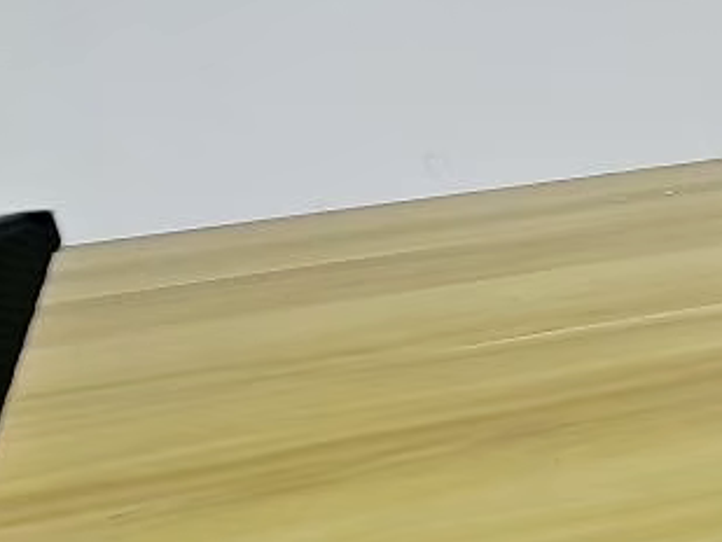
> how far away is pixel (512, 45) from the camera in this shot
I'd estimate 71 centimetres.
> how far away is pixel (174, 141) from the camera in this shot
I'd estimate 68 centimetres.
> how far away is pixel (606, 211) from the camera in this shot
I'd estimate 68 centimetres.
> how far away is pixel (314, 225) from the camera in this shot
I'd estimate 71 centimetres.
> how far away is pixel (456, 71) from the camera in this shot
I'd estimate 71 centimetres.
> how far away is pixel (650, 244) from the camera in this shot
I'd estimate 58 centimetres.
